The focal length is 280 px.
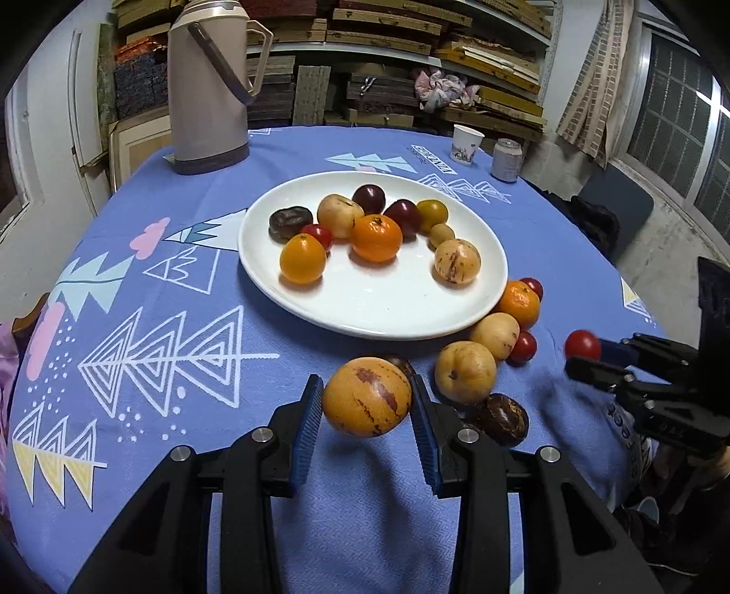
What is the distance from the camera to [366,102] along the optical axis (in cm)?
114.6

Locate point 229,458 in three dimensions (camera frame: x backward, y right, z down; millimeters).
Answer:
(-65, -39, 41)

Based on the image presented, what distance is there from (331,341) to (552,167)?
1.895 m

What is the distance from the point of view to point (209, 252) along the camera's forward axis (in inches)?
10.00

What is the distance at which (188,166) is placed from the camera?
0.383 m

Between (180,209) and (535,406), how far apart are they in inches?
18.28

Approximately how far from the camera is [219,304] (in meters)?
0.213

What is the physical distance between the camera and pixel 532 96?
3.733ft

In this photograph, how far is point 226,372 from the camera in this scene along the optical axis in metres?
0.175

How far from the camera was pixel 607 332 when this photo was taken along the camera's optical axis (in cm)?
25.3

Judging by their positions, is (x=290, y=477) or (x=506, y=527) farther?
(x=290, y=477)

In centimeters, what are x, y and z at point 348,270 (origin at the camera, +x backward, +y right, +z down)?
(-24.8, -1.6, -3.6)

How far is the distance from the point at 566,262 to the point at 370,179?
1.023 feet

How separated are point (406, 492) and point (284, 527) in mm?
73

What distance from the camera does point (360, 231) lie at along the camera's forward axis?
0.237m

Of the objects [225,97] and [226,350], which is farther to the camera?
[225,97]

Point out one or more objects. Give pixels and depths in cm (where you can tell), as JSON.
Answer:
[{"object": "blue patterned tablecloth", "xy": [159, 365], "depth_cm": 16.7}, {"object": "beige thermos jug", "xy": [207, 87]}, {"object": "small jar", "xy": [507, 159], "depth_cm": 48.2}, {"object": "paper cup", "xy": [466, 143], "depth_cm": 51.3}, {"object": "white plate", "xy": [365, 315], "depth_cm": 21.7}, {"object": "tan striped melon-like fruit", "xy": [367, 396], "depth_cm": 10.3}]

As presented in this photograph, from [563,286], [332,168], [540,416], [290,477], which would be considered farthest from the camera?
[332,168]
